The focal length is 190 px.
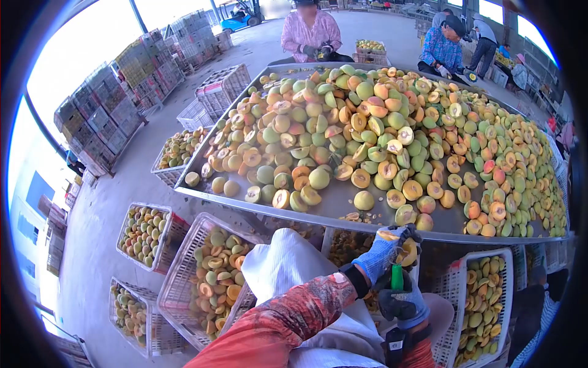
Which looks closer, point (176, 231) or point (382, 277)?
point (382, 277)

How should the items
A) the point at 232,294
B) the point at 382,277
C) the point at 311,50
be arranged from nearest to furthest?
the point at 382,277 → the point at 232,294 → the point at 311,50

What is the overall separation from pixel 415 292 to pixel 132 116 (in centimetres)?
394.0

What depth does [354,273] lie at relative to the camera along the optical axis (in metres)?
0.28

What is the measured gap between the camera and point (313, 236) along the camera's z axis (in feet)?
3.11

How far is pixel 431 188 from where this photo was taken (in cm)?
48.2

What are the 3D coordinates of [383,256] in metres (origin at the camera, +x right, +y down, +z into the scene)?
(0.146, 0.113, 0.277)

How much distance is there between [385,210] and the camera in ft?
1.71

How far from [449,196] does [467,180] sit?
132mm

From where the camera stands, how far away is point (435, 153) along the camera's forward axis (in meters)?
0.52

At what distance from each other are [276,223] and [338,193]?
0.50m

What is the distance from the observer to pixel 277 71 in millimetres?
1156

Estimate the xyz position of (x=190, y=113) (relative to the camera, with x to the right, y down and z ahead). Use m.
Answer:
(-1.067, -0.759, 1.579)

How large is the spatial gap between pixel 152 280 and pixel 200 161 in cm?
98.6

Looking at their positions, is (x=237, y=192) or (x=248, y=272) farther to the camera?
(x=237, y=192)

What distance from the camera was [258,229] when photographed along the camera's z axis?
3.211 ft

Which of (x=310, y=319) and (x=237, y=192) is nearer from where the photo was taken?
(x=310, y=319)

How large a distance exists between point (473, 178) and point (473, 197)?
0.259ft

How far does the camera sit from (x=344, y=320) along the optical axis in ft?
1.21

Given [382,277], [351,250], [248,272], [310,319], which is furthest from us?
[351,250]

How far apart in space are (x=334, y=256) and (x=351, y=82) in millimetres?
673

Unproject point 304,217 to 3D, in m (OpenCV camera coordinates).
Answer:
(0.021, 0.076, 0.506)

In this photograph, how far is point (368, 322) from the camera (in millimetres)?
401
